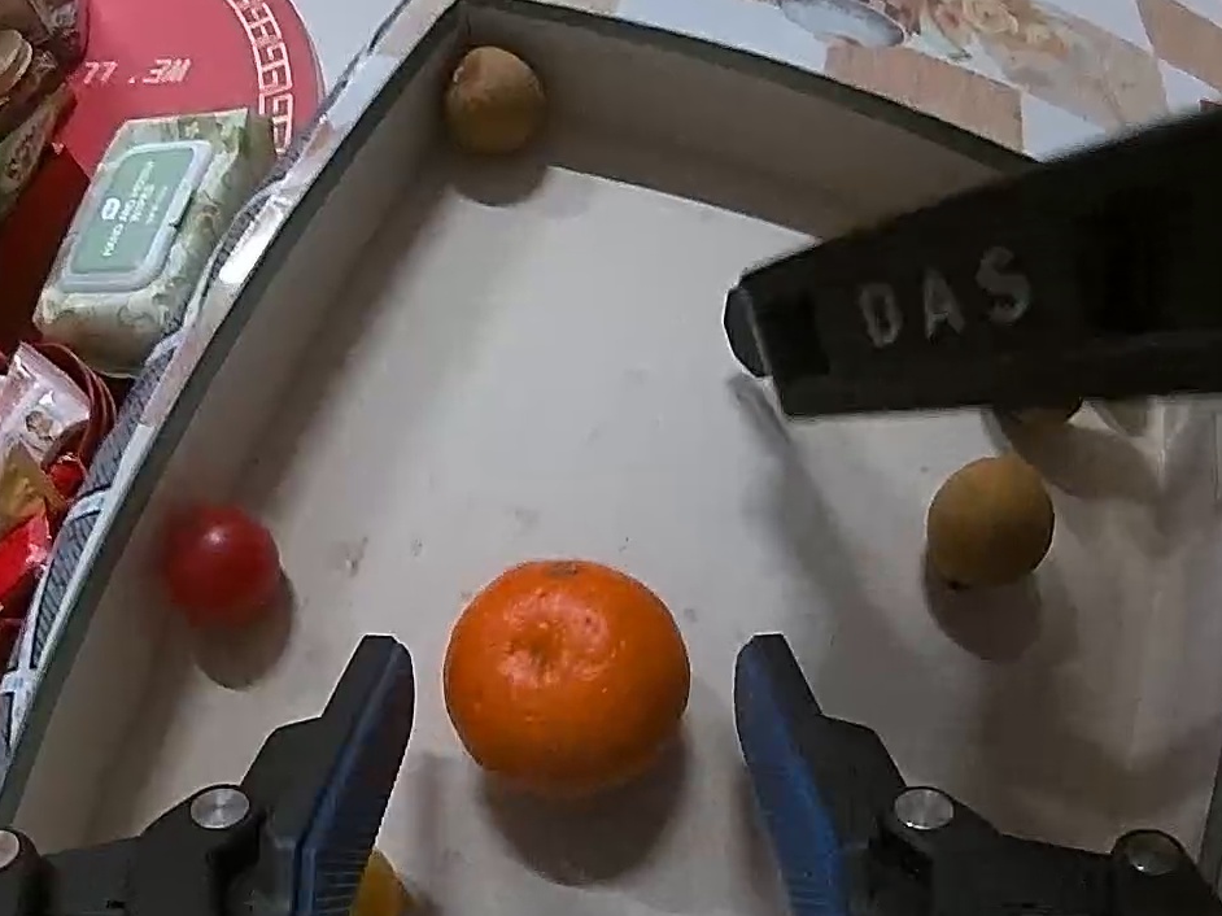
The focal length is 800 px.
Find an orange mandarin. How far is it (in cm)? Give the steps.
Position in the image: (567, 675)
Endpoints: (443, 678), (690, 678)
Apparent span = 690 - 443 = 247 px
True span ≈ 3.8 cm
Distance from the camera = focal length × true span / apparent span = 800 × 3.8 / 247 = 12.3 cm
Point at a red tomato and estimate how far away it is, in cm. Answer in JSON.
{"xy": [219, 565], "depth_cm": 13.4}
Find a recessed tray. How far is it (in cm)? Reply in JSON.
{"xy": [567, 341], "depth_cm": 17.1}
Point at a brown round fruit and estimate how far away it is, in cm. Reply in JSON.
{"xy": [492, 101], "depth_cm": 17.3}
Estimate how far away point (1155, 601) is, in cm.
14.7
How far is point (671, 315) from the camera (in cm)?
17.4
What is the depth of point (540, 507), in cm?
15.6
